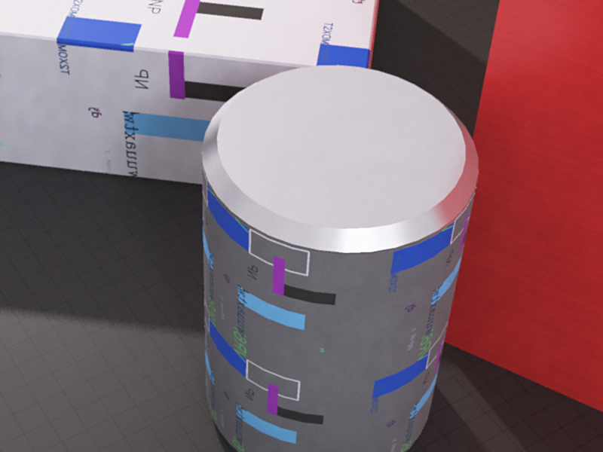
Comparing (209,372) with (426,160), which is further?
(209,372)

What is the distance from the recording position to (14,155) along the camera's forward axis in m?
0.459

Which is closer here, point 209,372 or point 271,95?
point 271,95

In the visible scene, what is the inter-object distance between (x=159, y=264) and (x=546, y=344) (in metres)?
0.141

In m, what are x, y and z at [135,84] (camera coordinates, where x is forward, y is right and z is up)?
(0.427, -0.060, 0.051)

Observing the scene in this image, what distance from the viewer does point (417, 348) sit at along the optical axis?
0.329 metres

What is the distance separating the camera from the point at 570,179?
0.337 m

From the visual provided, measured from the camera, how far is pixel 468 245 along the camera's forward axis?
373mm

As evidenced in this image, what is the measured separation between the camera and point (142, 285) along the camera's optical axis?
1.378ft

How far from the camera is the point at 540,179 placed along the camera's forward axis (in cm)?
34.2

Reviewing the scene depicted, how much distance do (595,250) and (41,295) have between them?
191mm

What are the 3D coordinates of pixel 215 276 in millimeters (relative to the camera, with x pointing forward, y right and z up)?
(324, -24, -14)

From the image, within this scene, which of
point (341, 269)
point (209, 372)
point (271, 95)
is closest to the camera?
point (341, 269)

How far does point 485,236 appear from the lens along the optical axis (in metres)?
0.367

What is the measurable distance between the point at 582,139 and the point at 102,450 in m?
0.175

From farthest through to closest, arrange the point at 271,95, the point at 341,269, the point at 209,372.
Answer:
1. the point at 209,372
2. the point at 271,95
3. the point at 341,269

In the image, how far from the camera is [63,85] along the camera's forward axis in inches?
16.96

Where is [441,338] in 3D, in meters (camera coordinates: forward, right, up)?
(0.344, 0.041, -0.033)

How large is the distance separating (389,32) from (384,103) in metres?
0.219

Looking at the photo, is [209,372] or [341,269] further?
[209,372]

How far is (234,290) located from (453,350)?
11.6 centimetres

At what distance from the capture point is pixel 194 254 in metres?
0.432

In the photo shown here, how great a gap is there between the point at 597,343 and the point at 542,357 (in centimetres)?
2.3
